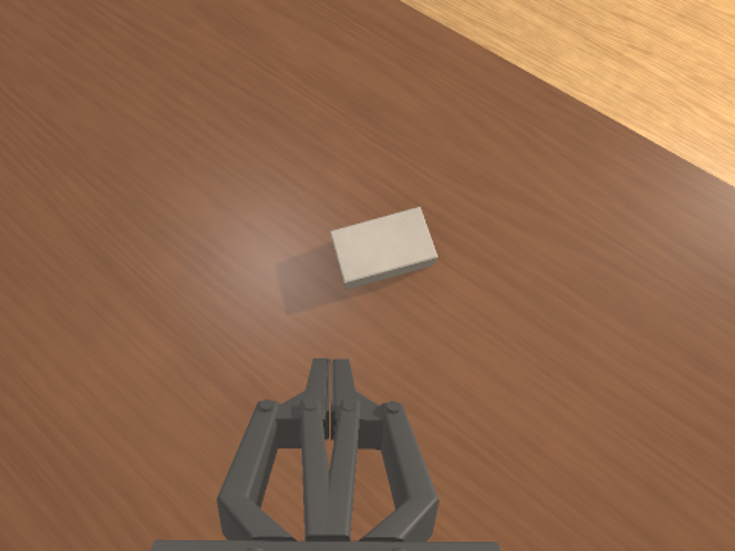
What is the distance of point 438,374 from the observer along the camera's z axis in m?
0.285

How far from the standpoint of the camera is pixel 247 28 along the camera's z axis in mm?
363

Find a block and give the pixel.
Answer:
[383, 248]

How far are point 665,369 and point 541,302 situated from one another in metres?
0.086

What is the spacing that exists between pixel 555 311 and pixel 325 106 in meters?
0.233

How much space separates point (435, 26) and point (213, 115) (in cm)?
20.1

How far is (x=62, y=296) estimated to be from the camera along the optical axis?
0.981 feet

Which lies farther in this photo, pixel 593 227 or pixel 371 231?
pixel 593 227

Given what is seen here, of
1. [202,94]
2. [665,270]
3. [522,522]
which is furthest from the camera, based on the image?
[202,94]

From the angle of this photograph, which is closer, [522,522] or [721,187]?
[522,522]

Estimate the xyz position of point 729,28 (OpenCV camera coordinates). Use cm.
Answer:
(118.0, -80.9, 145.9)

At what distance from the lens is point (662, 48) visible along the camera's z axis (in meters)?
1.440

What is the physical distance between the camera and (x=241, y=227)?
31.3 cm

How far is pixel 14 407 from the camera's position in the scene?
27.8cm

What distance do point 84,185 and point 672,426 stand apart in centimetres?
45.0

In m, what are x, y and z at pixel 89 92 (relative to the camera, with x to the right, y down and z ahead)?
(-0.238, -0.156, 0.347)

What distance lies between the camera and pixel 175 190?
0.322 m

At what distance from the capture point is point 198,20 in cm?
36.6
